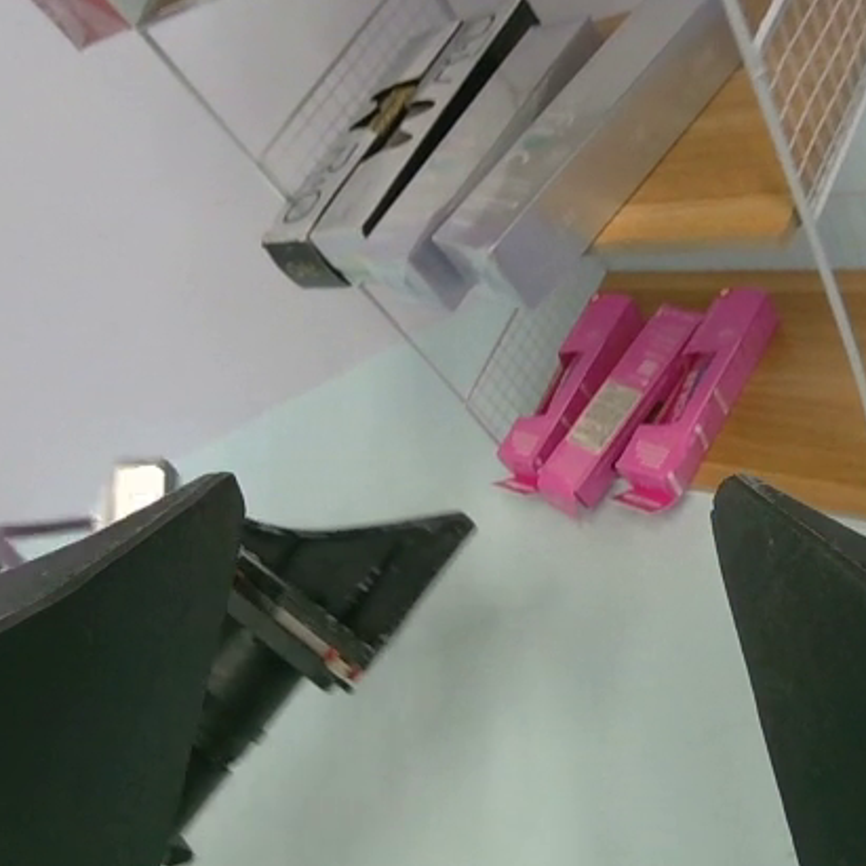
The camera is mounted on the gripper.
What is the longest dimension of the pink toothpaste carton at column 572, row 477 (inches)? 6.6 inches
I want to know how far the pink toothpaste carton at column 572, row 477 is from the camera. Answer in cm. 55.6 centimetres
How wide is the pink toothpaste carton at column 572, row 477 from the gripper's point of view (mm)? 38 millimetres
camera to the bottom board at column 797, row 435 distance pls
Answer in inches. 20.5 inches
